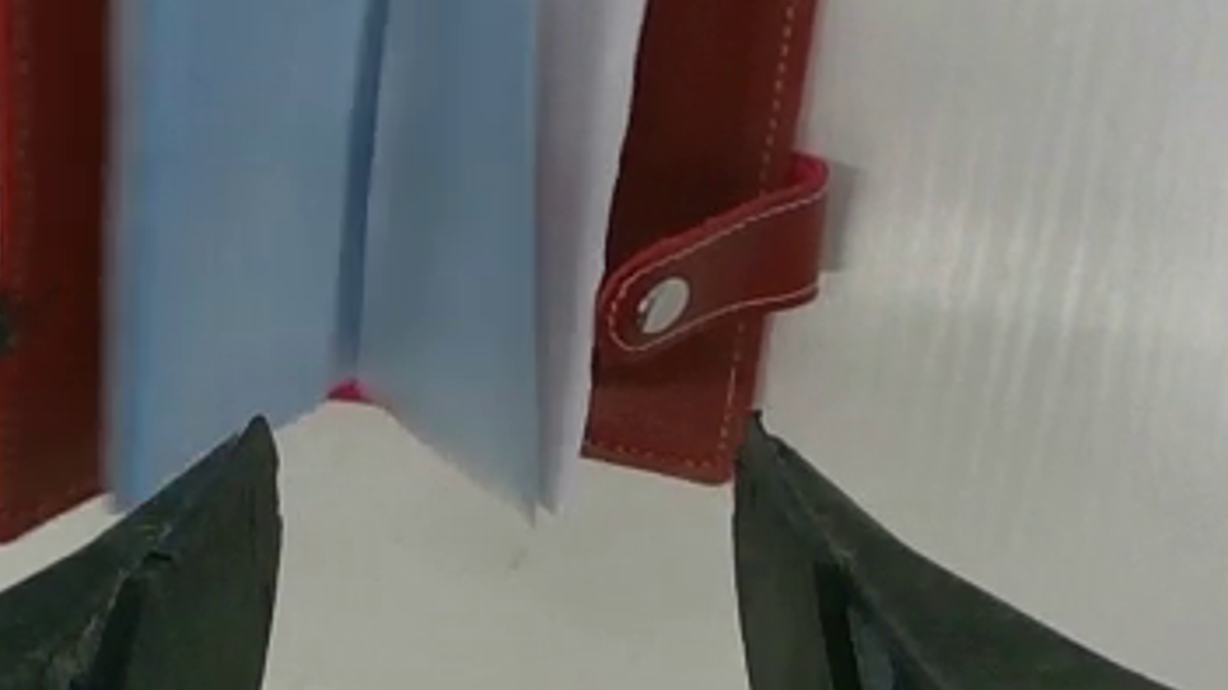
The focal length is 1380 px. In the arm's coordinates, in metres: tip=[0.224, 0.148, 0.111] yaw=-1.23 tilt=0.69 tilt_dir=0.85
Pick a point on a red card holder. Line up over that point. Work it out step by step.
Red card holder: pixel (708, 75)
Where the gripper would land: (667, 310)
Offset right in the picture: about -0.003 m
Offset up in the picture: about 0.031 m
Picture right, in the arm's axes = (cos(yaw), sin(yaw)) = (cos(-1.23), sin(-1.23)) = (0.334, -0.942)
Picture up, in the arm's axes = (-sin(yaw), cos(yaw)) = (0.942, 0.334)
Move = offset right * picture right + offset up * picture up = -0.003 * (0.334, -0.942) + 0.031 * (0.942, 0.334) = (0.028, 0.013) m
Target = tip + move = (0.224, 0.148) + (0.028, 0.013) = (0.252, 0.161) m
Distance to move = sqrt(0.028^2 + 0.013^2) = 0.031 m
Already lined up (within 0.02 m)? 0.031 >= 0.02, so no
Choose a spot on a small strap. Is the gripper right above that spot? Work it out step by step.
Small strap: pixel (746, 260)
Where the gripper would land: (667, 310)
Offset right in the picture: about 0.008 m
Offset up in the picture: about 0.004 m
Picture right, in the arm's axes = (cos(yaw), sin(yaw)) = (cos(-1.23), sin(-1.23)) = (0.334, -0.942)
Picture up, in the arm's axes = (-sin(yaw), cos(yaw)) = (0.942, 0.334)
Move = offset right * picture right + offset up * picture up = 0.008 * (0.334, -0.942) + 0.004 * (0.942, 0.334) = (0.006, -0.006) m
Target = tip + move = (0.224, 0.148) + (0.006, -0.006) = (0.230, 0.142) m
Distance to move = sqrt(0.006^2 + (-0.006)^2) = 0.008 m
Lined up (within 0.02 m)? 0.008 < 0.02, so yes
